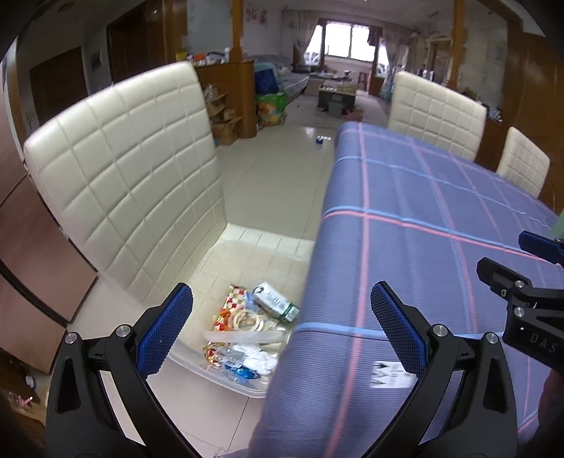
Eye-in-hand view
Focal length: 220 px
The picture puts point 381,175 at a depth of 36 centimetres.
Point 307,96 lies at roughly 379 centimetres from the camera.
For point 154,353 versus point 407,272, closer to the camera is point 154,353.
